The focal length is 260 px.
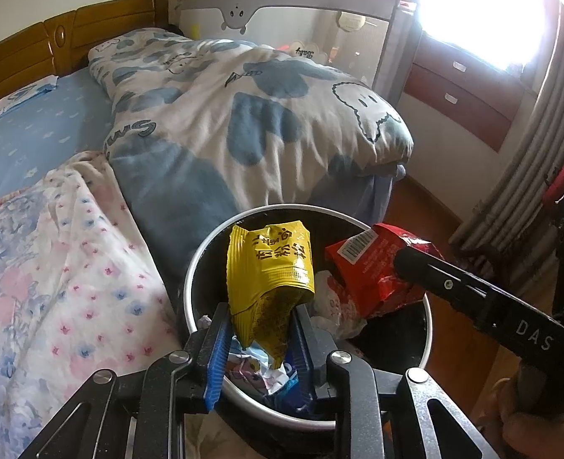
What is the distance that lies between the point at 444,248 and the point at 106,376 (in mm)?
1461

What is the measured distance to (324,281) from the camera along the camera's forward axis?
0.846 ft

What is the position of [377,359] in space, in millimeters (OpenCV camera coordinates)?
(95, 122, 214)

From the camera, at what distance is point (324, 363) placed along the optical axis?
0.076 meters

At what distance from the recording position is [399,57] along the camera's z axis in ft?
1.835

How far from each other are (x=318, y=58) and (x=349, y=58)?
0.443 feet

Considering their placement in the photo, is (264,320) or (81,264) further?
(81,264)

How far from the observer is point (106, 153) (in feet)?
0.994

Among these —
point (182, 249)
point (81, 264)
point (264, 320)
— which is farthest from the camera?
point (182, 249)

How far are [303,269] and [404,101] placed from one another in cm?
156.0

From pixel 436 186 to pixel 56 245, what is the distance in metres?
1.644

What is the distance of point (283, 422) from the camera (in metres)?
0.112

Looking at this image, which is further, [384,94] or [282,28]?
[282,28]

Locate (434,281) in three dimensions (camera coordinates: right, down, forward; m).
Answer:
(0.082, 0.026, 0.119)

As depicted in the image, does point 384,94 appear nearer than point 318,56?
Yes

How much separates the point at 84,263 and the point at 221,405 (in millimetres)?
173

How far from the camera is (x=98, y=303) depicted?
164 millimetres

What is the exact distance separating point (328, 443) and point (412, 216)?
4.516 ft

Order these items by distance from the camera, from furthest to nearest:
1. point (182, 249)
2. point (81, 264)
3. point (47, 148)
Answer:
1. point (47, 148)
2. point (182, 249)
3. point (81, 264)

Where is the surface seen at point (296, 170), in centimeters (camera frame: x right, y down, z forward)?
(2.0, -8.0, 34.8)

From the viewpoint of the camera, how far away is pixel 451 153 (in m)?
1.164

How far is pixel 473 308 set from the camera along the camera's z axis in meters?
0.098

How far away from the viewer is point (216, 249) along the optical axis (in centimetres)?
20.9
